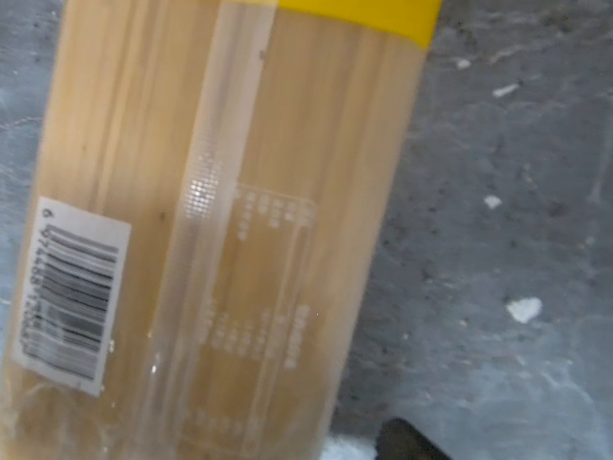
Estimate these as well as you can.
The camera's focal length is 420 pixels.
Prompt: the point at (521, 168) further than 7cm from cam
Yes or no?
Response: Yes.

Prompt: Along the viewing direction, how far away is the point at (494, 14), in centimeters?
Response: 11.9cm.

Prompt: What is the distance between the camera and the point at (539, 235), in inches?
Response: 5.1in.

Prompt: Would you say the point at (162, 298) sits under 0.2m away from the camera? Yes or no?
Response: Yes.

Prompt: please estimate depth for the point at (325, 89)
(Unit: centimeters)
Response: 9.1cm.

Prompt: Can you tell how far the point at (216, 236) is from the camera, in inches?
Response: 3.5in.

